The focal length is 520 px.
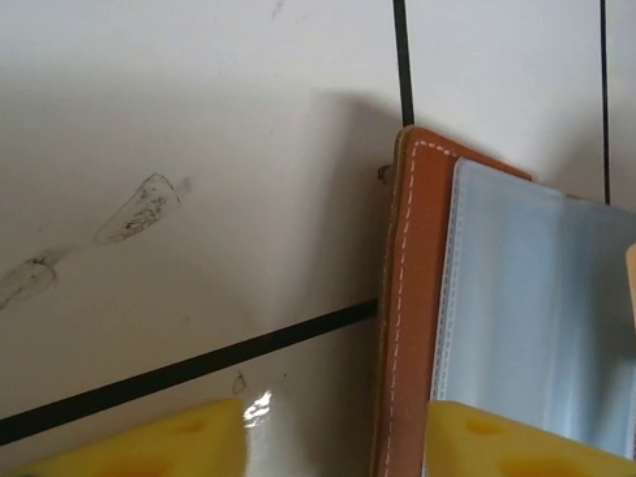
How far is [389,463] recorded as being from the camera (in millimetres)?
101

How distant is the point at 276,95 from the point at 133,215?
3.6 centimetres

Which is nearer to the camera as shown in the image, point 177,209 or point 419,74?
point 177,209

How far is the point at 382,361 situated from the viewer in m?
0.100

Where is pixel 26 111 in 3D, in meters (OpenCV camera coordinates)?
(-0.043, -0.019, 0.076)

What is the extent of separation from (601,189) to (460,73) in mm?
84

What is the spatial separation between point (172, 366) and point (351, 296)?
0.136ft

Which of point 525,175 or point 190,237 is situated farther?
point 525,175

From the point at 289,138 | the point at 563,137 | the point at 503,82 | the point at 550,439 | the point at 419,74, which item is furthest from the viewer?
the point at 563,137

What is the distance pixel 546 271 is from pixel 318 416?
2.91 inches

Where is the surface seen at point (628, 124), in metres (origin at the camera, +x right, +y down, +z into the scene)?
(0.117, -0.043, 0.190)

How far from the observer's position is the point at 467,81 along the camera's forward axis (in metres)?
0.133

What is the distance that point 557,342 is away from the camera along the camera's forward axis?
0.144 meters

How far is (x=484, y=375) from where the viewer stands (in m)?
0.122

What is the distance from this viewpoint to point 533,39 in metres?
0.150

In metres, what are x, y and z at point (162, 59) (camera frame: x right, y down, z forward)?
(-0.026, -0.030, 0.087)

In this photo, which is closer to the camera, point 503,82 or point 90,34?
point 90,34

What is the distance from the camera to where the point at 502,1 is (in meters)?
0.140

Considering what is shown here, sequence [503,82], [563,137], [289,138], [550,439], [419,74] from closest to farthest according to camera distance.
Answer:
[550,439], [289,138], [419,74], [503,82], [563,137]

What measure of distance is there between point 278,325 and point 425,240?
0.113ft

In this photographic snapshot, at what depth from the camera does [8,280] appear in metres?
0.076

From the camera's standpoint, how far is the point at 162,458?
0.234 ft

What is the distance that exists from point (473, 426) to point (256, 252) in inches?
1.94
